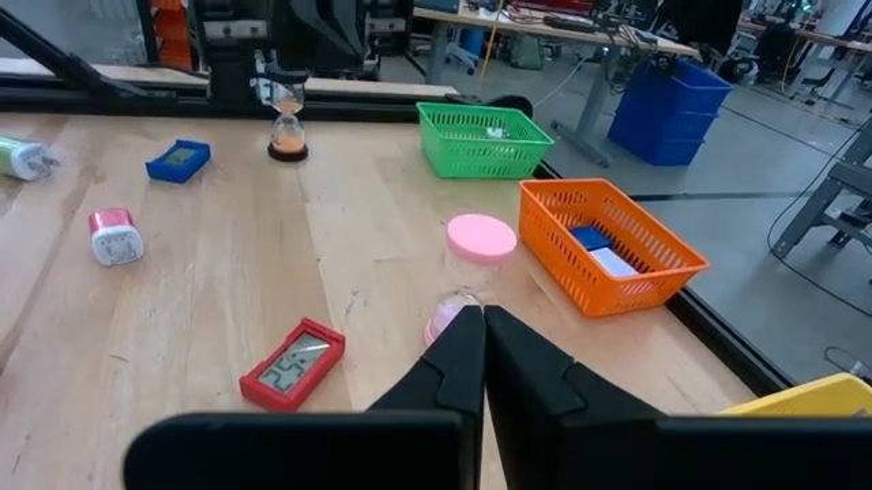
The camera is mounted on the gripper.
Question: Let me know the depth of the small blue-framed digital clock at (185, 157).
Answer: Close to 44.5 centimetres.

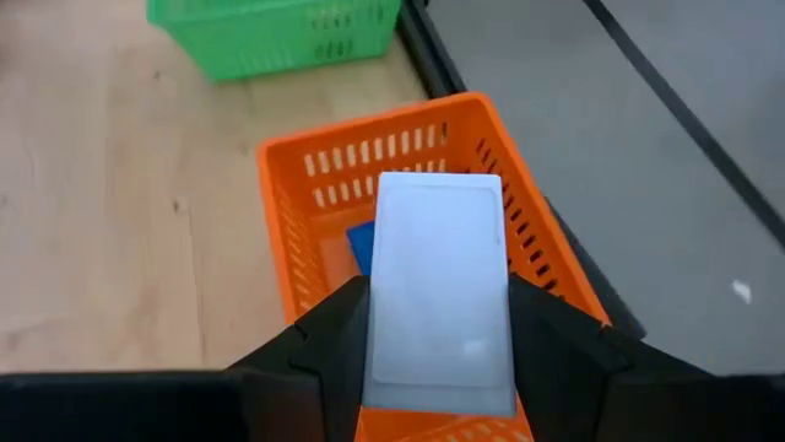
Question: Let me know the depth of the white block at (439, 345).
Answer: Close to 9.1 centimetres.

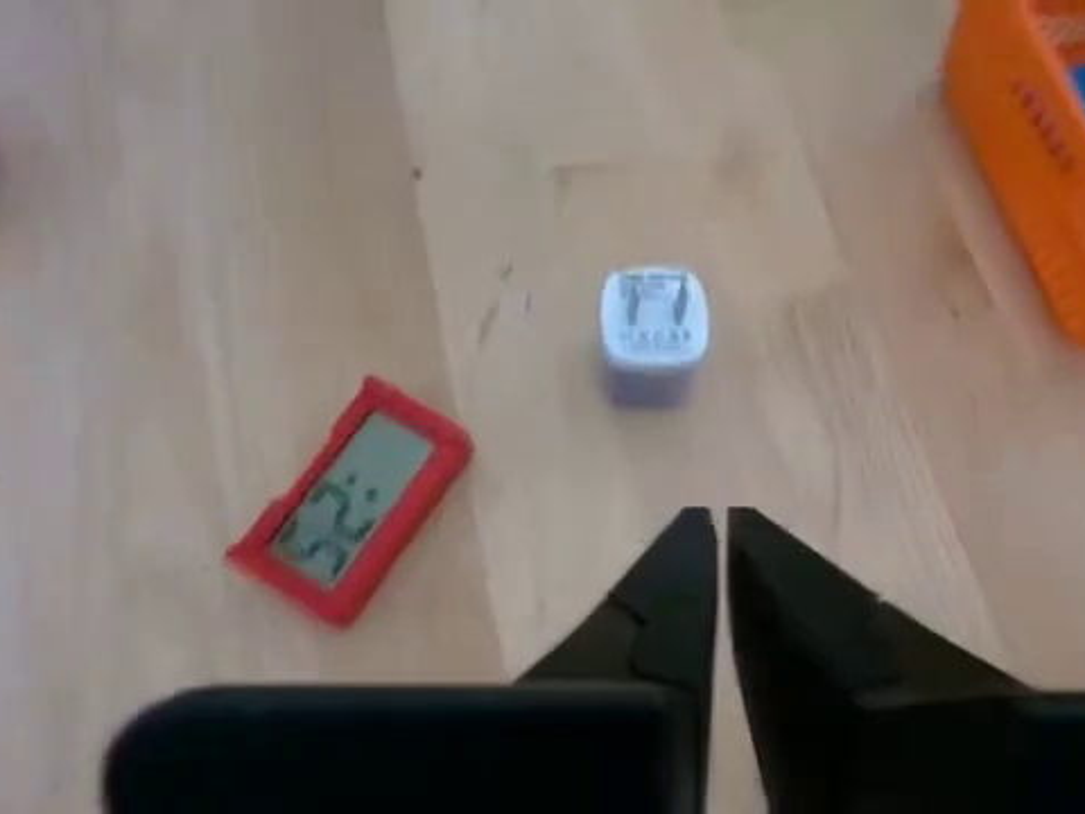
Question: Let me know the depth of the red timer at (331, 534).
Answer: Close to 19.3 centimetres.

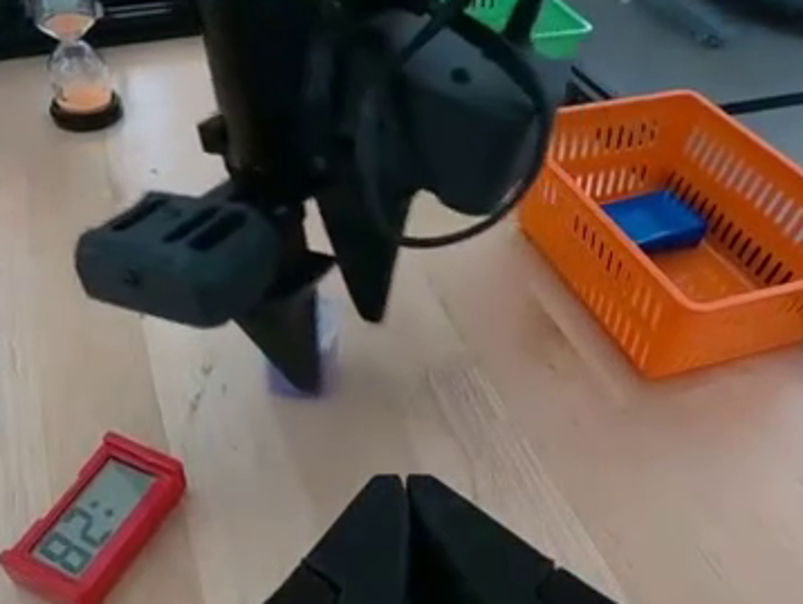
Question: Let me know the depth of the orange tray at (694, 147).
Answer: Close to 38.7 centimetres.

